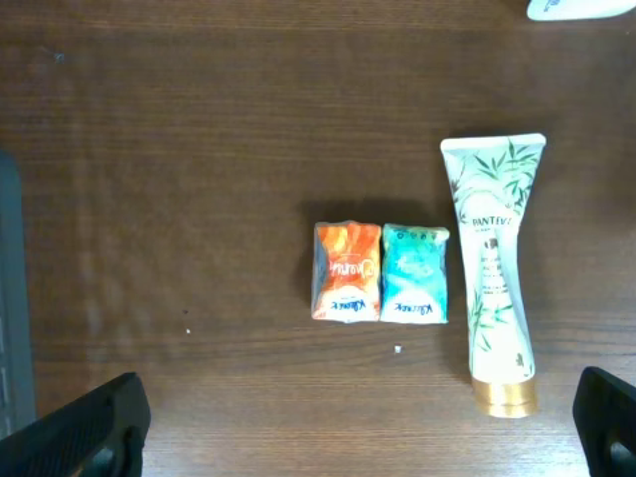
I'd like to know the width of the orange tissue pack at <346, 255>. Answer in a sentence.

I'd estimate 5.1 centimetres.

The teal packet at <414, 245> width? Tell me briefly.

Looks like 4.7 centimetres.

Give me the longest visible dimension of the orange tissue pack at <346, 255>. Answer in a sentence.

I'd guess 7.5 centimetres.

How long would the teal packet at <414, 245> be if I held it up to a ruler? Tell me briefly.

7.2 centimetres or so.

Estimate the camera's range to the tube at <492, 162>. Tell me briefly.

32.3 centimetres, roughly.

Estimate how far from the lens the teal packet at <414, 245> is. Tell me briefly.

Roughly 32.5 centimetres from the viewpoint.

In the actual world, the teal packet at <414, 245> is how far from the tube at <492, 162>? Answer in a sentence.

I get 8.4 centimetres.

